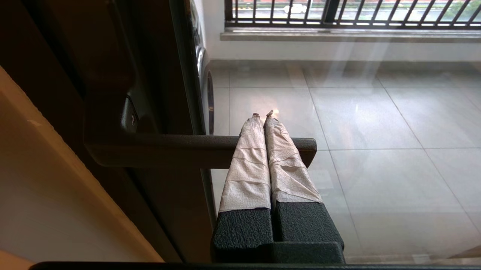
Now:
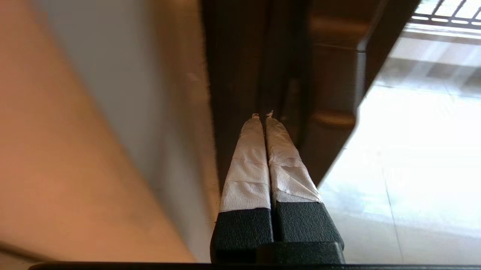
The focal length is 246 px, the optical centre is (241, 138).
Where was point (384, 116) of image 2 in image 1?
[330, 113]
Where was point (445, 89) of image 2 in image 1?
[379, 82]
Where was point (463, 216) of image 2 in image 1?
[406, 194]
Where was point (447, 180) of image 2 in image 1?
[390, 165]
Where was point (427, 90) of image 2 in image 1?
[364, 84]
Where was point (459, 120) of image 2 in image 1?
[394, 108]
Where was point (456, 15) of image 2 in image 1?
[377, 17]
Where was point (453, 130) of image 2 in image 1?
[390, 118]
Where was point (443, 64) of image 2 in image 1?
[375, 60]
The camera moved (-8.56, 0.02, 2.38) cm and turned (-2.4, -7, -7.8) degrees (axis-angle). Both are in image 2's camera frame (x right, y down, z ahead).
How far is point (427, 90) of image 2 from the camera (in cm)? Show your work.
In image 1: (364, 84)
Lens distortion: small
Corrected for the turn = (364, 84) rotated by (2.4, 7, 7.8) degrees = (413, 89)
Parallax in x = 413 - 427 = -14 px
Pixels from centre = 413 - 241 = 172 px
Depth = (focal length * move right - pixels from centre * move ahead) / parallax = (246 * (-8.56) - 172 * 2.38) / (-14) = (-2105.76 - 409.36) / (-14) = -2515.12 / (-14) = 179.7 cm
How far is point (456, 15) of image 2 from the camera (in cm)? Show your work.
In image 1: (377, 17)
Lens distortion: small
Corrected for the turn = (377, 17) rotated by (2.4, 7, 7.8) degrees = (441, 17)
Parallax in x = 441 - 456 = -15 px
Pixels from centre = 441 - 241 = 200 px
Depth = (focal length * move right - pixels from centre * move ahead) / parallax = (246 * (-8.56) - 200 * 2.38) / (-15) = (-2105.76 - 476) / (-15) = -2581.76 / (-15) = 172.1 cm
